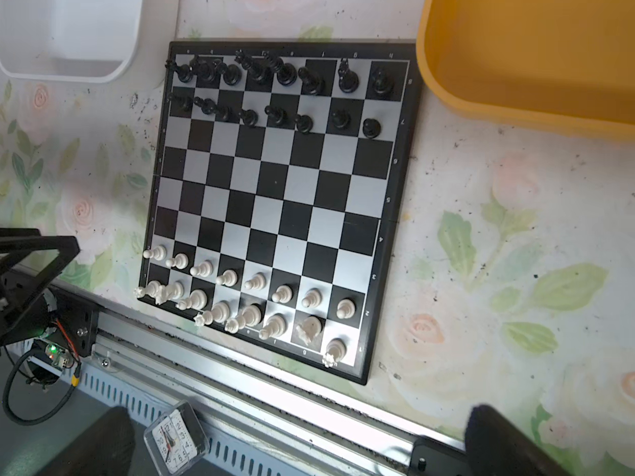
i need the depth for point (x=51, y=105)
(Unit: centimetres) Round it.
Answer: 47 cm or so.
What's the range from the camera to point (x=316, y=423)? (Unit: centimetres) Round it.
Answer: Roughly 35 cm.
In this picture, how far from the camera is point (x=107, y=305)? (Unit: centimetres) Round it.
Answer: Approximately 45 cm.
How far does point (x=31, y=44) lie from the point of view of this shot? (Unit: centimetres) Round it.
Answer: About 44 cm.
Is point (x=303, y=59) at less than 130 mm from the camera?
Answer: No.
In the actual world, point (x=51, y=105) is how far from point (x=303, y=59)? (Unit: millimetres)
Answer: 395 mm
